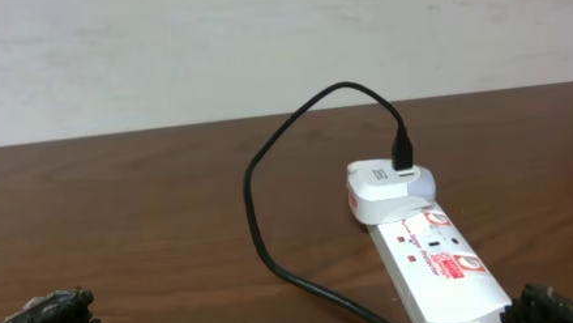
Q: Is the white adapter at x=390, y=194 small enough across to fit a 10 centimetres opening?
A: yes
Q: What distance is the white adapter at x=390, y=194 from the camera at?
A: 34 centimetres
